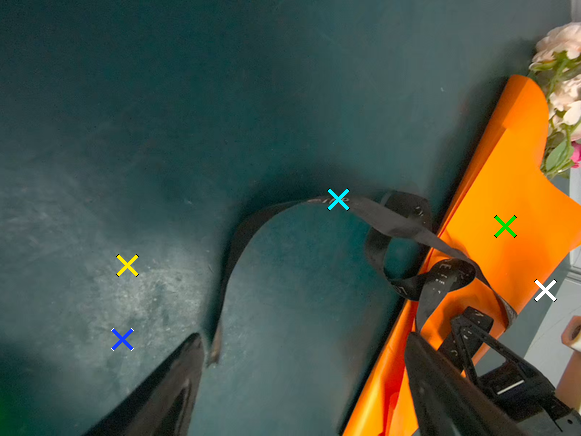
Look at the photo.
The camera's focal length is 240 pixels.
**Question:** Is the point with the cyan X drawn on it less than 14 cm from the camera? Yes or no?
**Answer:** no

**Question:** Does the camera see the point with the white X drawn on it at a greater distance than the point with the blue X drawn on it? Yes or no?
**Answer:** yes

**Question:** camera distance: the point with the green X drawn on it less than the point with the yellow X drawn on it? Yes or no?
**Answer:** no

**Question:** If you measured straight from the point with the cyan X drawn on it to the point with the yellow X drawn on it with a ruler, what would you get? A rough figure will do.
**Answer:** Around 15 cm, point to point.

